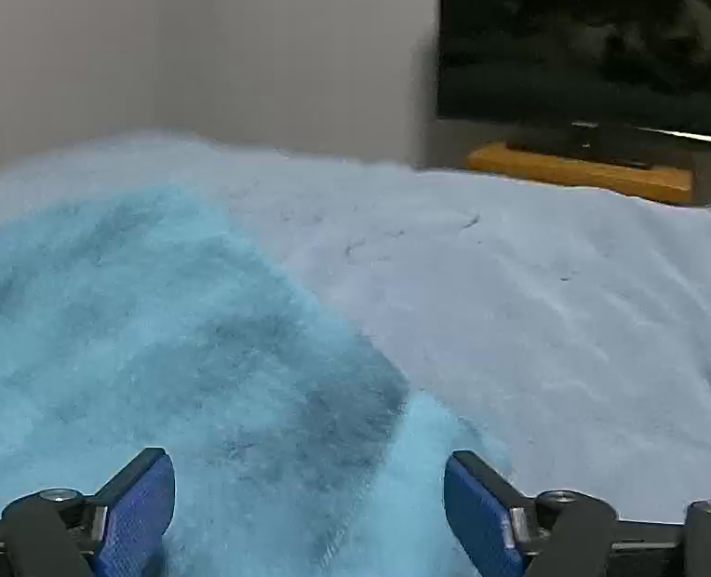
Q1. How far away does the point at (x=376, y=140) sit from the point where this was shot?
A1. about 2.05 m

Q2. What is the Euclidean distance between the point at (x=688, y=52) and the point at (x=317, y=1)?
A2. about 1.11 m

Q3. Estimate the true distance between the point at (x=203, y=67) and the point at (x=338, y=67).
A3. about 0.53 m

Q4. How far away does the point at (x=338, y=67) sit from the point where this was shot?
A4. about 2.05 m

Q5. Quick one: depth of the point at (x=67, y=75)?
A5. about 2.09 m

